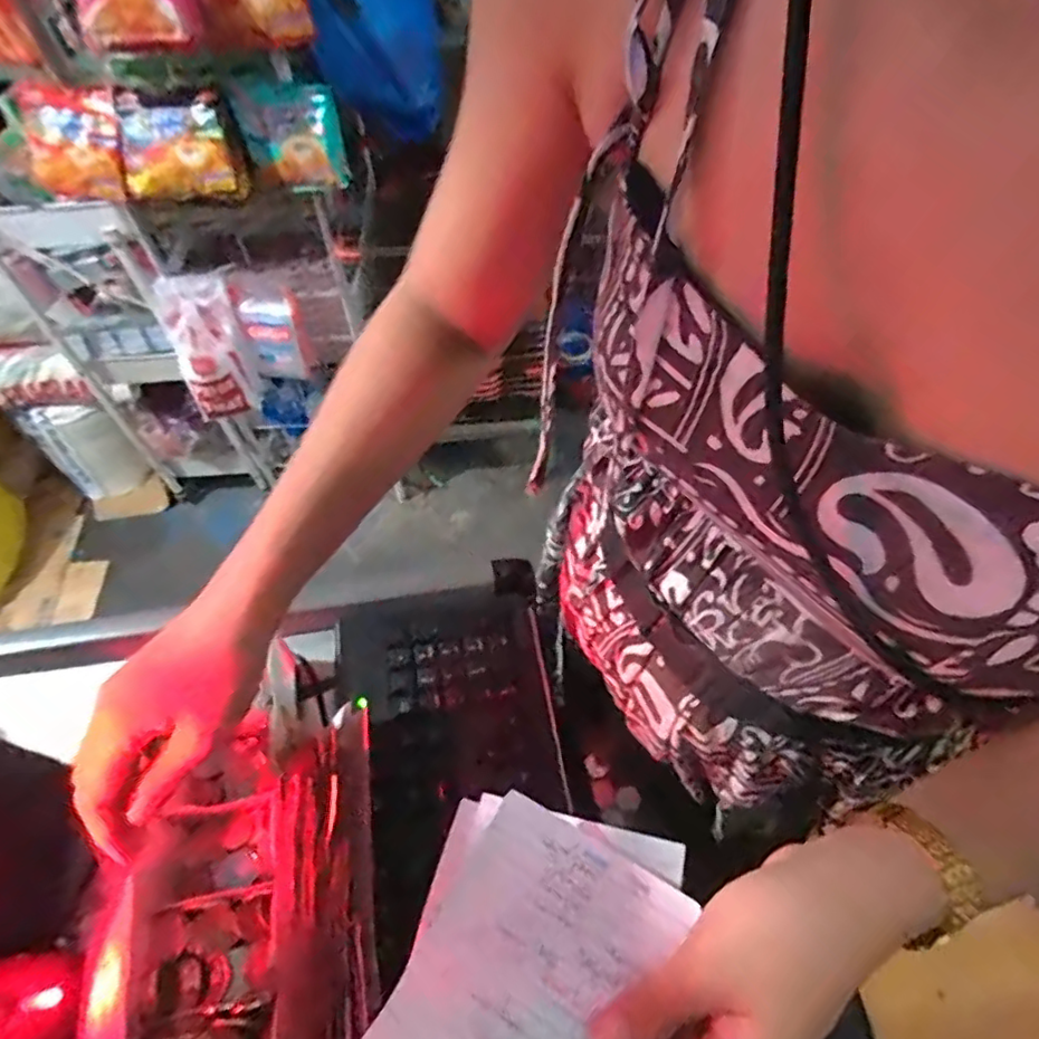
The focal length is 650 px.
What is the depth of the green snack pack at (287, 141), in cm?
90.1
